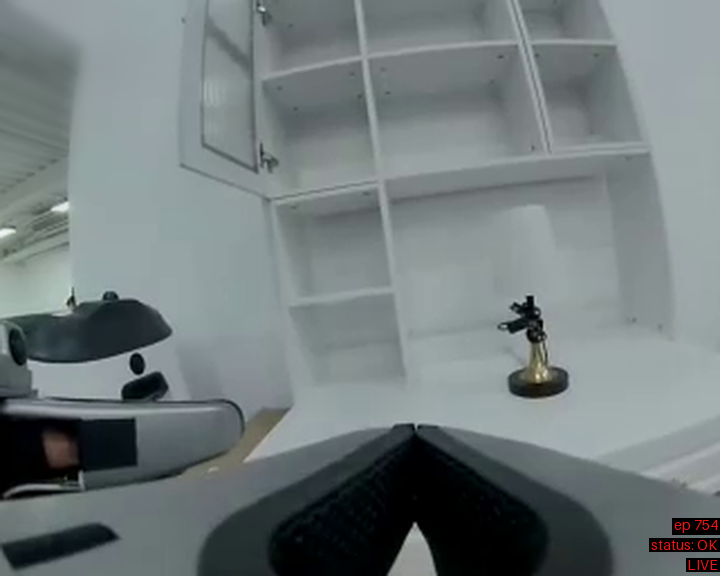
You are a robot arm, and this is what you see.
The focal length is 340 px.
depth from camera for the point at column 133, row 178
127.9 cm
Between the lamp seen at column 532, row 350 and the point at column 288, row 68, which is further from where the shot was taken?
The point at column 288, row 68
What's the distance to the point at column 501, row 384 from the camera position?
75.1 cm
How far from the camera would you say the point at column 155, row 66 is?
124.0 cm
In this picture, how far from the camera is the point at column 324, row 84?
89.0 cm
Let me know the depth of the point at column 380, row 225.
104.4 cm
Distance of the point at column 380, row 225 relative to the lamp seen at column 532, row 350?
58.9 cm
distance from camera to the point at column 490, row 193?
98.9 cm
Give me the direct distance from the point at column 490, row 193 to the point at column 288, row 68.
81.9 cm
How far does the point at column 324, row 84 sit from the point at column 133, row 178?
93.6 cm
